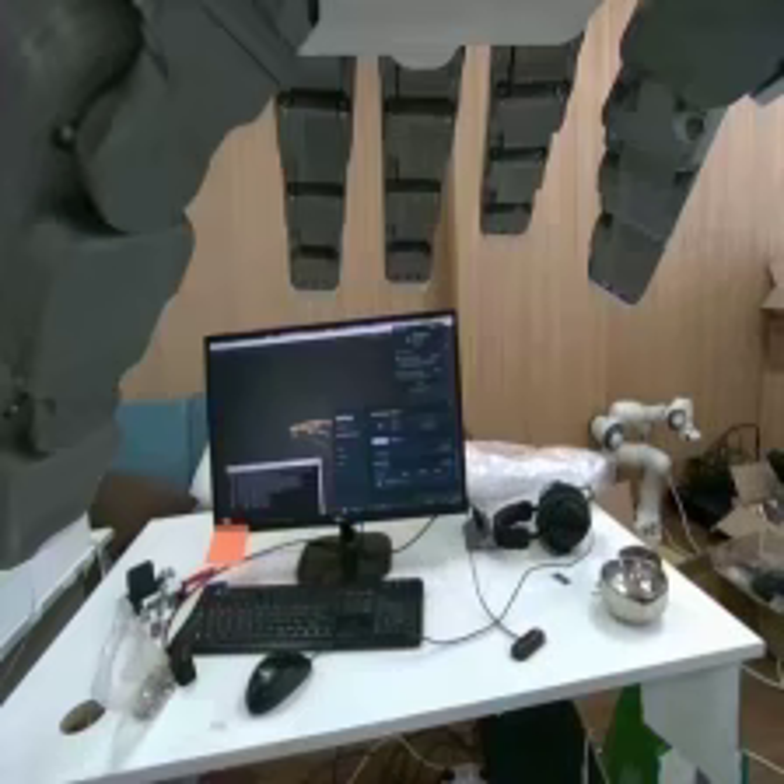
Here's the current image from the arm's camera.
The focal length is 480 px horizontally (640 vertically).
End to end, the dark monitor spans about 531 millimetres.
Of the dark monitor and the keyboard, the more remote from the camera is the dark monitor.
A grasp on the round metal bowl at pixel x=635, y=593 requires a jaw opening of about 103 millimetres.
